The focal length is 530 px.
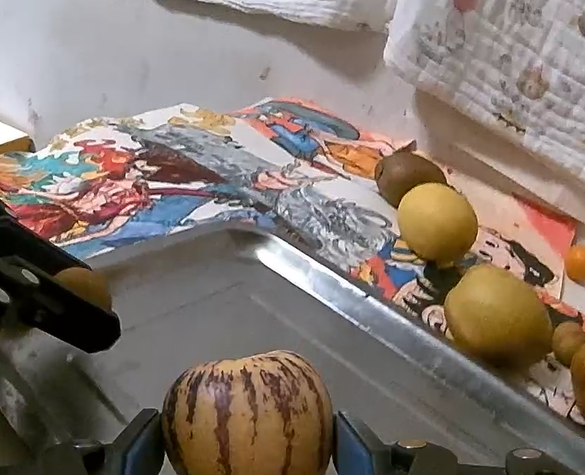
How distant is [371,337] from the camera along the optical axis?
0.28 metres

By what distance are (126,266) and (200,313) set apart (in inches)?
1.80

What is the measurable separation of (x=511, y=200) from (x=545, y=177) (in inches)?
1.96

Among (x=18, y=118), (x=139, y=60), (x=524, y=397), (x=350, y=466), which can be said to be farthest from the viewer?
(x=18, y=118)

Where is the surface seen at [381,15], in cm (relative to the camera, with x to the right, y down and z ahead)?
(10.1, -24.7, 54.5)

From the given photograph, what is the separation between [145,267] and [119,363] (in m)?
0.07

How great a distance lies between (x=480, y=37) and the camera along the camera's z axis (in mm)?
463

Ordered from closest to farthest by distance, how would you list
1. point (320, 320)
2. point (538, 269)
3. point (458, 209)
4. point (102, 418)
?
point (102, 418) < point (320, 320) < point (458, 209) < point (538, 269)

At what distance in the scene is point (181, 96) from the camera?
2.434ft

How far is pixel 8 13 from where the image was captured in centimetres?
92.5

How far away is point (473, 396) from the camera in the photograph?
0.838 feet

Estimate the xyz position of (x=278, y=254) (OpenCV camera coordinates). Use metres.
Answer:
(-0.008, 0.010, 0.321)

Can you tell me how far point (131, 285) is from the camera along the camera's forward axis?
10.35 inches

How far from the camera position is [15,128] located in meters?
1.03

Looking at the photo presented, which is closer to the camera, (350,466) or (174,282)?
(350,466)

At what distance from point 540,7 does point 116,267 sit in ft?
1.46

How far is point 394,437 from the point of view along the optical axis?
221 mm

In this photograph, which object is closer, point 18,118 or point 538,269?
point 538,269

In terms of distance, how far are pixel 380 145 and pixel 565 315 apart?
0.954 ft

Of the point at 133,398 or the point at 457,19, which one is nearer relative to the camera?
the point at 133,398

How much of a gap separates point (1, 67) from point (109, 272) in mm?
1003

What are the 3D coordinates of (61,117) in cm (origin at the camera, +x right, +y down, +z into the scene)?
(-43.0, -23.6, 91.7)

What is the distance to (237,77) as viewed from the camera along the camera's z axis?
26.86 inches
